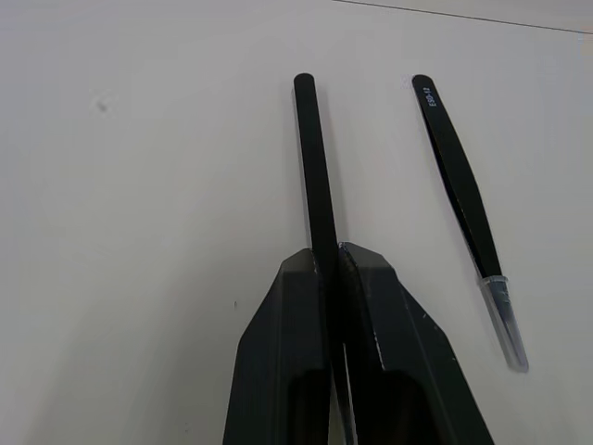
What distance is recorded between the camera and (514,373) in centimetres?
9.1

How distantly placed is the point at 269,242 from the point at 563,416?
0.283ft

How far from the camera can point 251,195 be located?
12.0cm

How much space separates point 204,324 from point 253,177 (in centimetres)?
5.1

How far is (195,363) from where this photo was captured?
0.09m

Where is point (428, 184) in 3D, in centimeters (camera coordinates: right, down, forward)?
(4.5, -1.3, 12.5)

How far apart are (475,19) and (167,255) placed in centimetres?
19.3

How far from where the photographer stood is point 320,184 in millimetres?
120

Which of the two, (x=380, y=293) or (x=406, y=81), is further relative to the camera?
(x=406, y=81)

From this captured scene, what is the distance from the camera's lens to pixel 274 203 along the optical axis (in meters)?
0.12

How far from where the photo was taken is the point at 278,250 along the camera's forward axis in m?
0.11

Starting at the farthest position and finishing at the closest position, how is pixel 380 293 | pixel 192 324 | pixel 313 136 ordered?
pixel 313 136, pixel 192 324, pixel 380 293

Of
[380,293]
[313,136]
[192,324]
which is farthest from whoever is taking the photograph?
[313,136]

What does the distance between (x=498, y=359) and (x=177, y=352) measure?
0.270ft

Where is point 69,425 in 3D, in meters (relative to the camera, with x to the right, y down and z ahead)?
(-0.053, 0.047, 0.084)

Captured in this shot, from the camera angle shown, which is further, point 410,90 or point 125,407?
point 410,90

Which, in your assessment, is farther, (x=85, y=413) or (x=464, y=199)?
(x=464, y=199)

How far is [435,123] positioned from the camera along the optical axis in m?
0.14

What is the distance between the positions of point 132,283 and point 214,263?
0.02 m

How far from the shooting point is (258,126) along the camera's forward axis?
13.8 cm

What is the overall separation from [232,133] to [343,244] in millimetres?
64

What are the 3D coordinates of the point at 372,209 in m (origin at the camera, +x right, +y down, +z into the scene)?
(0.025, -0.004, 0.118)

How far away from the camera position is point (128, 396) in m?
0.09
